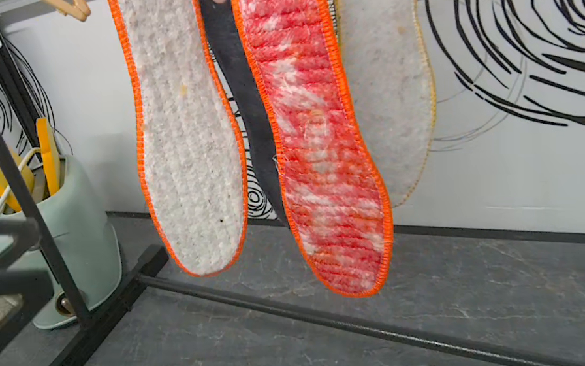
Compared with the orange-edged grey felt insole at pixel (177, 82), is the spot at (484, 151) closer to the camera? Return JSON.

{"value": false}

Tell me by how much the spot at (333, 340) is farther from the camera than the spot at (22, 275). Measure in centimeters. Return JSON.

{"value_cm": 29.4}

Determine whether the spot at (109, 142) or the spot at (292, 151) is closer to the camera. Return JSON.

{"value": "spot at (292, 151)"}

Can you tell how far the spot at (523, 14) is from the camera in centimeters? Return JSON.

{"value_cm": 50.3}

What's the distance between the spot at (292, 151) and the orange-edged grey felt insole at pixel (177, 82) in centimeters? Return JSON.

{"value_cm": 8.9}

